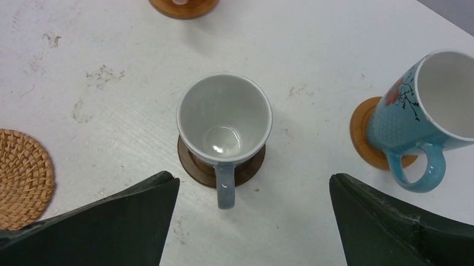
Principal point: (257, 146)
Q: Please provide the x, y, z coordinates, in cm, of the light blue cup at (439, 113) in a frame centered at the closed fingertips of the gripper and aligned with the camera (x forward, y left, z up).
A: (10.2, -17.6, 5.0)
